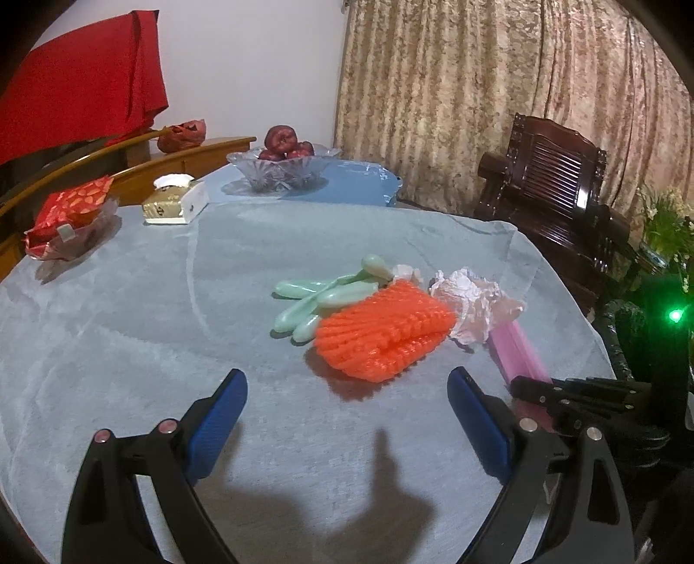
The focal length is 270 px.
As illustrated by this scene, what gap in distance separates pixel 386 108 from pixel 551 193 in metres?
1.45

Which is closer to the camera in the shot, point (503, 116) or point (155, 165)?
point (155, 165)

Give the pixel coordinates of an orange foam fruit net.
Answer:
(384, 334)

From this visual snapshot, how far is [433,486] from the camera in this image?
0.13m

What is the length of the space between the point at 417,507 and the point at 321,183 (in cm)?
65.7

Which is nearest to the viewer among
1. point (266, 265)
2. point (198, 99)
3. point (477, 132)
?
point (266, 265)

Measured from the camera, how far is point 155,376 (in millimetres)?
171

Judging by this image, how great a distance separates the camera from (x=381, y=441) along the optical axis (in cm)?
15.4

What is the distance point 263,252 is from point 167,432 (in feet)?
0.95

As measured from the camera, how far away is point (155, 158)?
2.749 feet

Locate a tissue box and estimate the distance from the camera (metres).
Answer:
(176, 201), 0.377 metres

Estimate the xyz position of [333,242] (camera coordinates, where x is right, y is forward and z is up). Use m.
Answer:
(-0.019, 0.360, 0.072)

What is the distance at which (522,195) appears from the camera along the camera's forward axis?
1.34 metres

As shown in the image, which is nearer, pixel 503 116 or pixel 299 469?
pixel 299 469

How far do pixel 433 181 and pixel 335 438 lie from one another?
216.7 centimetres

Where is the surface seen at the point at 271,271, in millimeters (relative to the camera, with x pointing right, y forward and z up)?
(-87, 297, 27)

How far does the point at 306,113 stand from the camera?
1.81 metres

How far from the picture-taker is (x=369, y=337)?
15.9cm

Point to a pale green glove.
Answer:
[321, 295]

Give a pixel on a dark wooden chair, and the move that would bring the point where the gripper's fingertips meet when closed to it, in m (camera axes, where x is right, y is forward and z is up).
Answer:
(555, 195), offset (1.319, 1.073, 0.667)

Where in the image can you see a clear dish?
(278, 173)

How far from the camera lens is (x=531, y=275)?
0.31 m
